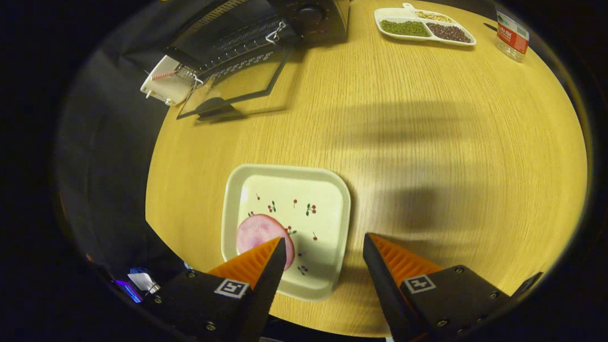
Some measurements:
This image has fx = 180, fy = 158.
How far is the spot at pixel 406,152 from the spot at pixel 244,193? Give it in inches.
7.1

If you measured from the camera, would the spot at pixel 185,168 or the spot at pixel 328,56 be closer?
spot at pixel 328,56

What distance separates the spot at pixel 406,152 from the camera? Give it in inches.
5.5

